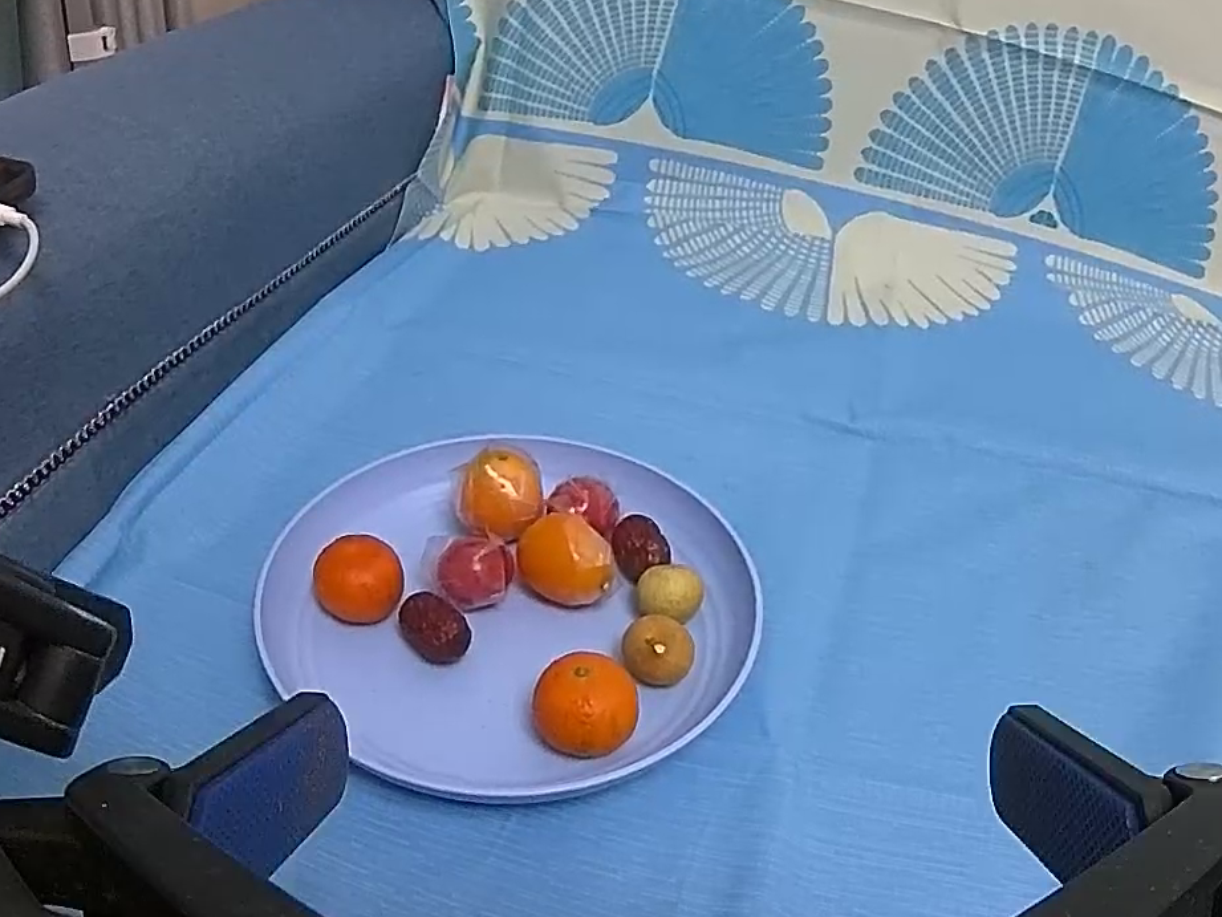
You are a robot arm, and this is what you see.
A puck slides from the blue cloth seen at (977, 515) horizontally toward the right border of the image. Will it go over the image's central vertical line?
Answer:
no
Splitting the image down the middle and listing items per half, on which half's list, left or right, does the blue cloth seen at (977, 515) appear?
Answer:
right
